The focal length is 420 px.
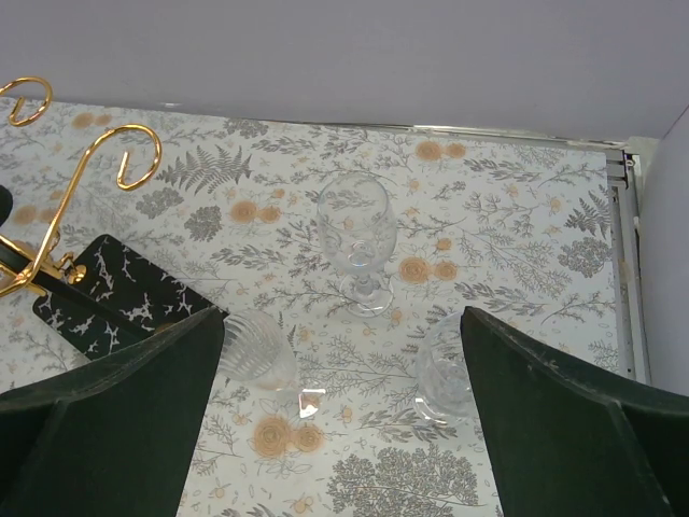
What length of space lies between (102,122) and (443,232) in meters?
0.622

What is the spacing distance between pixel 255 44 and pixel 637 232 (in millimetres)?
585

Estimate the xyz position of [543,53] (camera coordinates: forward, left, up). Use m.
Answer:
(0.528, -0.250, 0.264)

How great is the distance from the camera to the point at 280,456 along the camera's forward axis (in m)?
0.465

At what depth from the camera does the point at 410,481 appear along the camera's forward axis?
44.1 cm

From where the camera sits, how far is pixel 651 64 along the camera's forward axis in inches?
20.05

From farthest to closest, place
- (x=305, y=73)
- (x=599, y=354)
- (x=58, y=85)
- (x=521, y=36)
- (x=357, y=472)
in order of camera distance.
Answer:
1. (x=58, y=85)
2. (x=305, y=73)
3. (x=521, y=36)
4. (x=599, y=354)
5. (x=357, y=472)

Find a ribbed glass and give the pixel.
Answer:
[256, 350]

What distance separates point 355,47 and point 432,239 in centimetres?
28.2

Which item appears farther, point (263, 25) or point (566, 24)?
point (263, 25)

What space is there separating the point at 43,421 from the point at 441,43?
1.961 feet

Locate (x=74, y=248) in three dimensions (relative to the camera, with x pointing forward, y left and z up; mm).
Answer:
(622, 401, 22)

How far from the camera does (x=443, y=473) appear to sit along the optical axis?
0.441 meters

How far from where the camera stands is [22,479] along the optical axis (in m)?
0.060

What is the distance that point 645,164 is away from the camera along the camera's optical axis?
0.599 m

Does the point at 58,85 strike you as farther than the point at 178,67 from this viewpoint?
Yes

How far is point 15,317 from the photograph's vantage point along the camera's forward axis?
578 millimetres

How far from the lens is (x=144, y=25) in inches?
23.94
